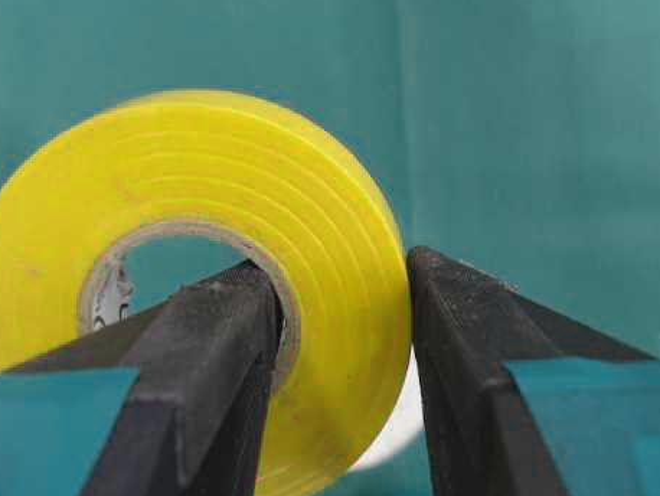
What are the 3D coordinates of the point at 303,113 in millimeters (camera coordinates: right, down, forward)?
(-11, -54, 366)

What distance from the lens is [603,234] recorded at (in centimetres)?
36.6

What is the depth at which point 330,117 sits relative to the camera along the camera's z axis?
1.201ft

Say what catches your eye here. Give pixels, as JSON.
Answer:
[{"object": "yellow tape", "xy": [196, 270]}]

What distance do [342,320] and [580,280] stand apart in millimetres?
248

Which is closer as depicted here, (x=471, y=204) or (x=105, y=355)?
(x=105, y=355)

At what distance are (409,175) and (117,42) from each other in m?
0.13

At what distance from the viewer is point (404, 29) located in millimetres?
365

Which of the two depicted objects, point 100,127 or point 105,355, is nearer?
point 105,355

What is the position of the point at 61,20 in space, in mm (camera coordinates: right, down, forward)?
(-107, -91, 366)

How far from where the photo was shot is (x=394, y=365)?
0.14 m

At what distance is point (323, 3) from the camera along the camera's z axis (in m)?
0.36

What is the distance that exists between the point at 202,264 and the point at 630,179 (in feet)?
0.57

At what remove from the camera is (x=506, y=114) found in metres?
0.37

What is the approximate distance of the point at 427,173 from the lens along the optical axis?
366 millimetres

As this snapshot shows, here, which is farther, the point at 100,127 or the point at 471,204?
the point at 471,204

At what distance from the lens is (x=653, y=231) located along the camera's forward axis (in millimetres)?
366

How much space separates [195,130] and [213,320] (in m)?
0.03
